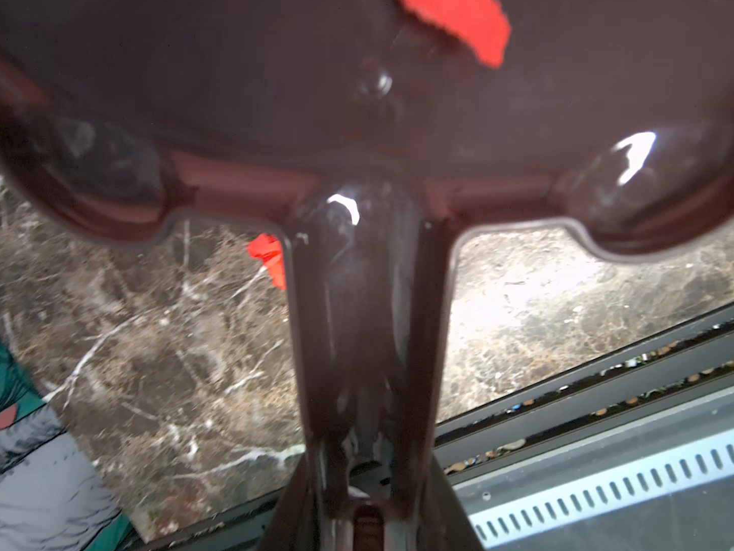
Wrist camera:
point (100, 482) camera range: 44 centimeters
point (25, 238) vs point (687, 406) depth delta: 7 centimeters
point (535, 296) distance to camera: 27 centimeters
point (151, 377) observed depth: 35 centimeters
